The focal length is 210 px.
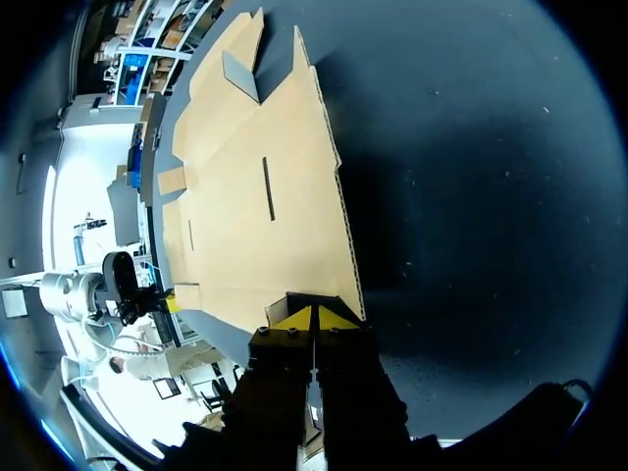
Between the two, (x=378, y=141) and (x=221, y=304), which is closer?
(x=378, y=141)

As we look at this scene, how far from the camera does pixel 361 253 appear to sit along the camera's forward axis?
9.3 cm

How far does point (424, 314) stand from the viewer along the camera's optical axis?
75 mm

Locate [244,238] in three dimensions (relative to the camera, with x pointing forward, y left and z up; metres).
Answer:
(0.149, 0.054, -0.002)

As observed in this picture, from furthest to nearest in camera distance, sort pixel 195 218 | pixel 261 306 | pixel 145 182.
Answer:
pixel 145 182 → pixel 195 218 → pixel 261 306

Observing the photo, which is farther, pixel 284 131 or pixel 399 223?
pixel 284 131

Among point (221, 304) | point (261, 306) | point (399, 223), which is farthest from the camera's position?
point (221, 304)

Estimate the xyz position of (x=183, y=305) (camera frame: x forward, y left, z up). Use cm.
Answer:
(23.5, 18.5, -9.8)

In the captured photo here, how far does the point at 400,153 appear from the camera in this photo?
7.5 centimetres

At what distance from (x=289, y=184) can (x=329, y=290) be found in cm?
6.2

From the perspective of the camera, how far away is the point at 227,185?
0.539ft

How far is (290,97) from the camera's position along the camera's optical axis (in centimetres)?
10.7

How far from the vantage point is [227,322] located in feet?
0.64

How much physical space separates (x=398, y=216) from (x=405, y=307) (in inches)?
1.56

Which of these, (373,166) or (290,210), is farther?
(290,210)

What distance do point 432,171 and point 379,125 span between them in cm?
3.1

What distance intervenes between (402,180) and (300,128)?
0.06 meters

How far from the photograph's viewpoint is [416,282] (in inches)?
3.02

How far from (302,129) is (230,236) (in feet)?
0.35

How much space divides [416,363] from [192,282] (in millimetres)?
303

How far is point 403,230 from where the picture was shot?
0.08 metres

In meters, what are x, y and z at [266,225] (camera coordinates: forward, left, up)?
(0.131, 0.032, 0.007)

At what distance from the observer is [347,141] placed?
0.297 feet
